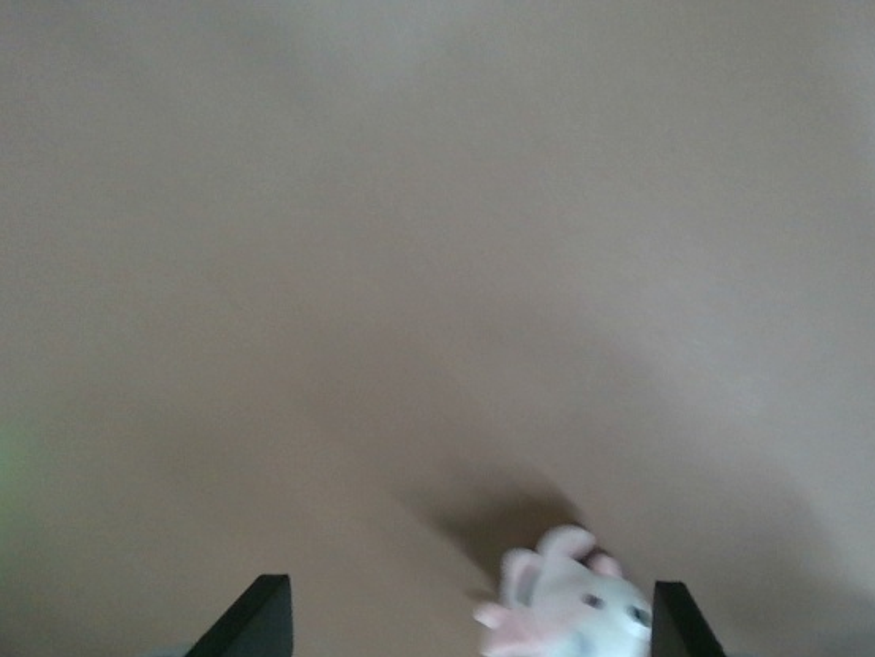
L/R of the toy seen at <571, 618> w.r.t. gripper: right
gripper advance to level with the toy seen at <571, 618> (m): 0.354
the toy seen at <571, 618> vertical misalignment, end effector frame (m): 0.171 down
